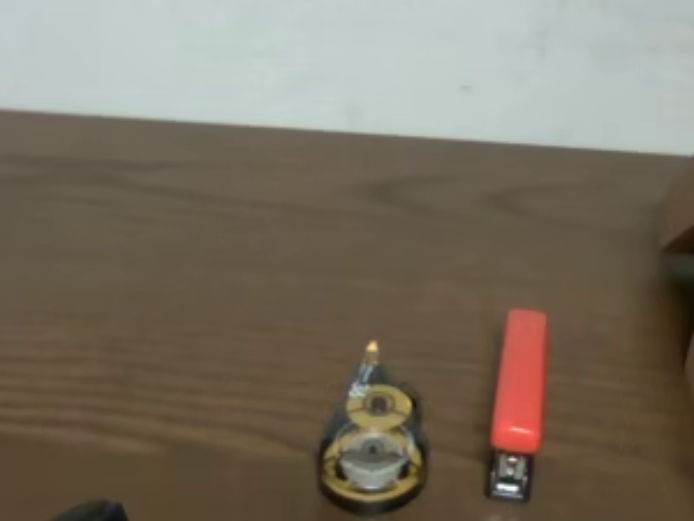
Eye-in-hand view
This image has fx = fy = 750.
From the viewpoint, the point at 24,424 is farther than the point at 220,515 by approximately 4.7 centimetres.
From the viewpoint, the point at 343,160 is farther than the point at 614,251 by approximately 11.2 centimetres.
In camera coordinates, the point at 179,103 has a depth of 62.9 centimetres.
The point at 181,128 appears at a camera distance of 62.3 centimetres.
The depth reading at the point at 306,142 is 60.4 centimetres.
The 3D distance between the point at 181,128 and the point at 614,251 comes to 35.1 centimetres.
